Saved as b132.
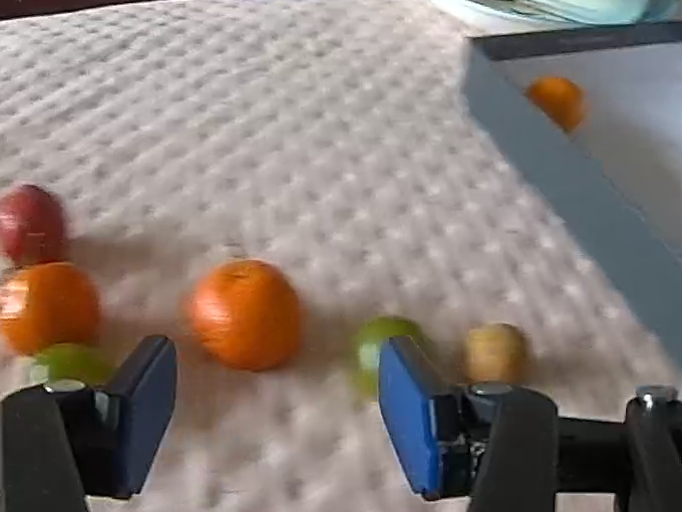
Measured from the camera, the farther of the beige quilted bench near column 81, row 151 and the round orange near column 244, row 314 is the beige quilted bench.
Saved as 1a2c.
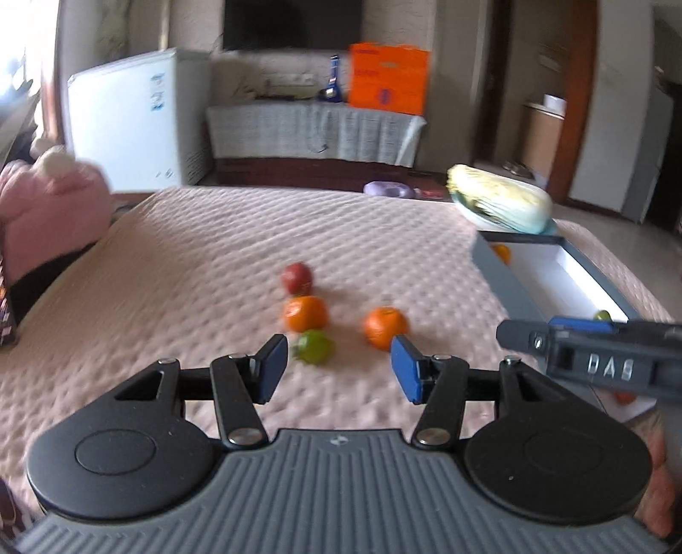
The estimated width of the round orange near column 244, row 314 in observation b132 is 0.040 m.
